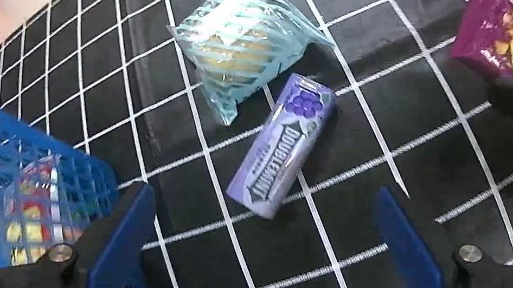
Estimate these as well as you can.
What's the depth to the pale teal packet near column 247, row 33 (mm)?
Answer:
190 millimetres.
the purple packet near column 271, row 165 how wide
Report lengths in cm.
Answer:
2.9 centimetres or so.
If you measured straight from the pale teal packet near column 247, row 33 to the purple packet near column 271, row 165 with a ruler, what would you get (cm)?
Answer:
My estimate is 7.6 centimetres.
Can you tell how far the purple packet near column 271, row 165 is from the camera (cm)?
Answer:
Estimated at 17.5 centimetres.
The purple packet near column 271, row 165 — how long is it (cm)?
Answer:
About 7.8 centimetres, I think.
